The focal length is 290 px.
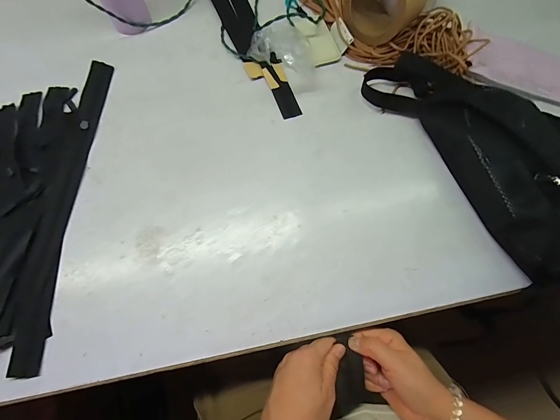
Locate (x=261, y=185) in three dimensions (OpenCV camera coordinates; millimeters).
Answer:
(-26, -35, 407)

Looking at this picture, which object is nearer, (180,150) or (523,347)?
(180,150)

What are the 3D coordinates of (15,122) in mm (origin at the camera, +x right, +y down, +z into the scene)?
(-390, -129, 429)

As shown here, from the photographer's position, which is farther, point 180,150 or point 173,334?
point 180,150

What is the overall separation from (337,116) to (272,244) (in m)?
0.223

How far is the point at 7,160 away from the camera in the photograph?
404mm

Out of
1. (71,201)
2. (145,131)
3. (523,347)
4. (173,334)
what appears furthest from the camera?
(523,347)

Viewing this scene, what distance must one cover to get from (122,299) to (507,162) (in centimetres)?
50.7

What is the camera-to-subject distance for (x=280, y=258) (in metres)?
0.371

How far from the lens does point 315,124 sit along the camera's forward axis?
0.442 m

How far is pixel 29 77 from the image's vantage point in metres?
0.466

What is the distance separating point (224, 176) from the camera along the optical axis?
40.7 centimetres

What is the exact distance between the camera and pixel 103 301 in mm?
353

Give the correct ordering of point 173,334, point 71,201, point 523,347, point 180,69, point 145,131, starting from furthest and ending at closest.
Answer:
point 523,347
point 180,69
point 145,131
point 71,201
point 173,334

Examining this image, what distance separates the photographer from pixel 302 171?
1.365 ft

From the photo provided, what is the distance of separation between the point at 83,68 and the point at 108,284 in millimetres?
354

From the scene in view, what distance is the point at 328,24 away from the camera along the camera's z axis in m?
0.496

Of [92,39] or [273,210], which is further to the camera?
[92,39]

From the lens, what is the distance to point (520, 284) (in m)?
0.356

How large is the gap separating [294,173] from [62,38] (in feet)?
1.526

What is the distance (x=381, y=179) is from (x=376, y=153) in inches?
1.58

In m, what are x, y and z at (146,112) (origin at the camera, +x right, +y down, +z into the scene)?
(-0.208, -0.152, 0.454)

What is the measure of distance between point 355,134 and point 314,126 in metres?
0.062
